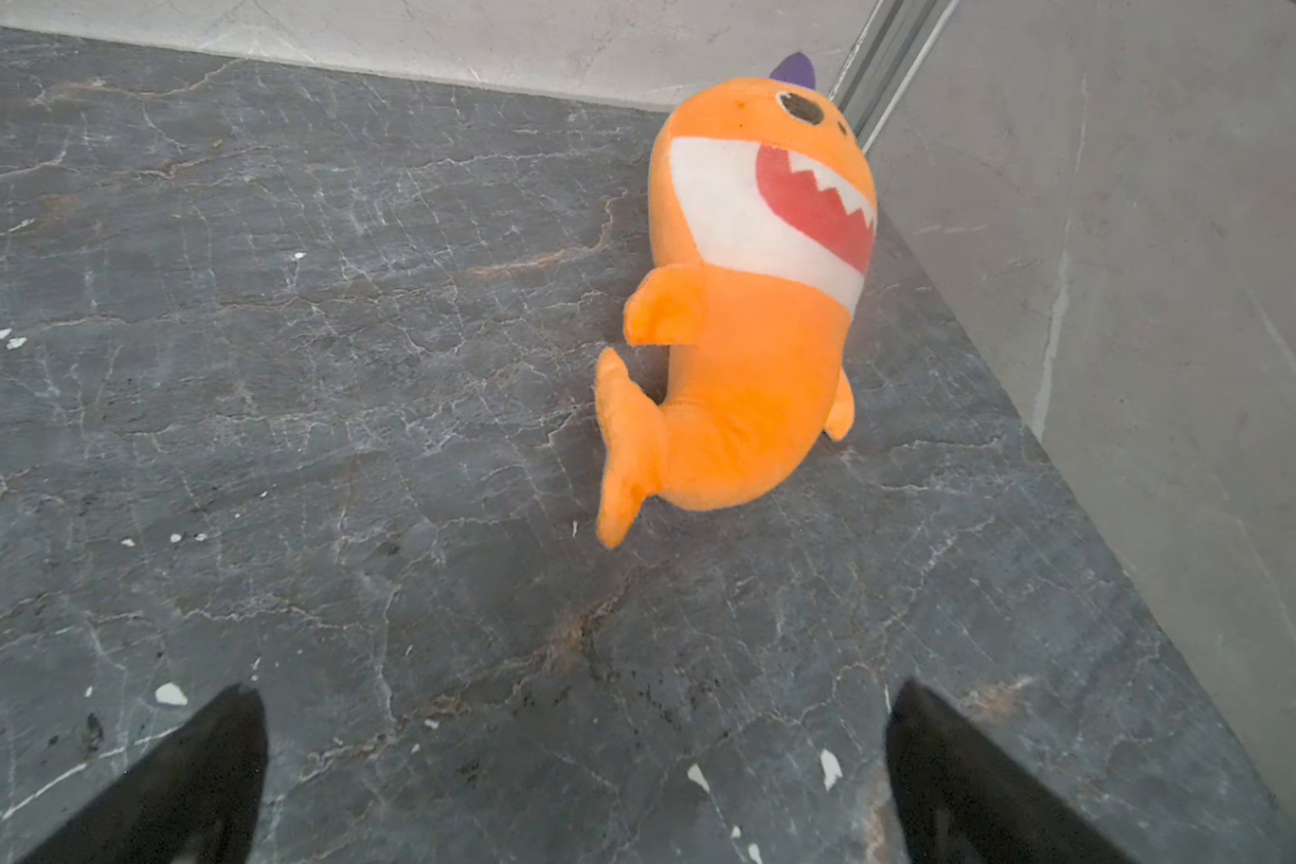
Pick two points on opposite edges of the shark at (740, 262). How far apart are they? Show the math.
True size ≈ 18.2 cm
Edge pixels: (712, 510), (762, 78)
Apparent size = sqrt((762 - 712)^2 + (510 - 78)^2) = 435 px
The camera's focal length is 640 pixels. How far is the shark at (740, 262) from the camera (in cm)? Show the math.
Depth = focal length * true size / apparent size = 640 * 18.2 / 435 = 26.8 cm
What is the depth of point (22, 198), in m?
0.286
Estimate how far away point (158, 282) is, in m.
0.275
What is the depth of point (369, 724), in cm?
19.3
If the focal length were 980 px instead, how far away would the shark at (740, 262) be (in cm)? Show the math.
Depth = focal length * true size / apparent size = 980 * 18.2 / 435 = 41.0 cm
